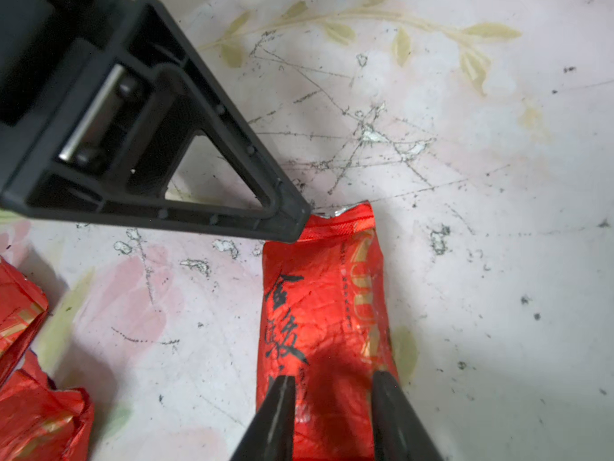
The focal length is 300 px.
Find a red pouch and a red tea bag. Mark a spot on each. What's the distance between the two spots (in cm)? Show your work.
Red pouch: pixel (23, 452), depth: about 12.6 cm
Red tea bag: pixel (323, 323), depth: about 10.7 cm
Offset across the image: about 13.9 cm
Depth offset = 12.6 - 10.7 = 1.9 cm
Distance = sqrt(offset across the image^2 + depth offset^2) = sqrt(13.9^2 + 1.9^2) = 14.0 cm
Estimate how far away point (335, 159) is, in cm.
16.3
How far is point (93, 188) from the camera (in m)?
0.083
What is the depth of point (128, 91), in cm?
8.6
